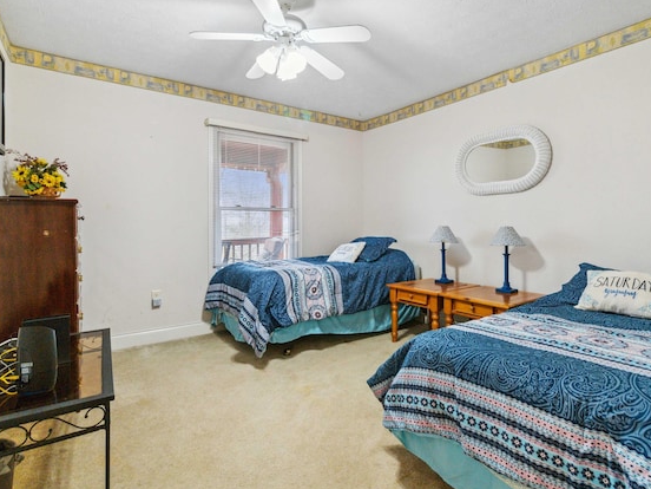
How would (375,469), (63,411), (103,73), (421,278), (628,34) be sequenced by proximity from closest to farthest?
(63,411) → (375,469) → (628,34) → (103,73) → (421,278)

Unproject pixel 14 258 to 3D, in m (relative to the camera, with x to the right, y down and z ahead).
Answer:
(-1.88, 0.08, 2.20)

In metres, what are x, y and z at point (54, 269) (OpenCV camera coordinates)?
(-1.73, 0.16, 2.32)

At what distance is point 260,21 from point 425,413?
2.54 metres

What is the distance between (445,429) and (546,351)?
494mm

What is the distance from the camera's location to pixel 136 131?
3282mm

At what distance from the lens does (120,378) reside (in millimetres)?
2618

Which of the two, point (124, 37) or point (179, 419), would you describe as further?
point (124, 37)

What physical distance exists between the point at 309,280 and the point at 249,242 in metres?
1.15

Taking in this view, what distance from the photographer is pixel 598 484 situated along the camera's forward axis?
97 centimetres

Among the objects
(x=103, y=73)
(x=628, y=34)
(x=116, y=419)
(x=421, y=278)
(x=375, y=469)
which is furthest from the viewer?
(x=421, y=278)

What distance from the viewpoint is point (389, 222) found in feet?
14.5

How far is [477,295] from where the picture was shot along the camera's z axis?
2.76 meters

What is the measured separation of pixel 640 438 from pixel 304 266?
8.66ft

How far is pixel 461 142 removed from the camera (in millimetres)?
3531

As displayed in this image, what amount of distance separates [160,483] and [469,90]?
3775 millimetres

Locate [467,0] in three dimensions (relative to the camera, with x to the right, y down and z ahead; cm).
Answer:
(86, -147, 216)

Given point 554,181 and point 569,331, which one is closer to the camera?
point 569,331

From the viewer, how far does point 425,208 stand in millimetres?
3950

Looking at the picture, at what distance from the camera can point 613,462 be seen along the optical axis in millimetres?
944

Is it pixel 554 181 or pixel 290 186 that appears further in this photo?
pixel 290 186

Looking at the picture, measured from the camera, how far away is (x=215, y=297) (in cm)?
356

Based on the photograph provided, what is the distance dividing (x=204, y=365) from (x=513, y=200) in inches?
116
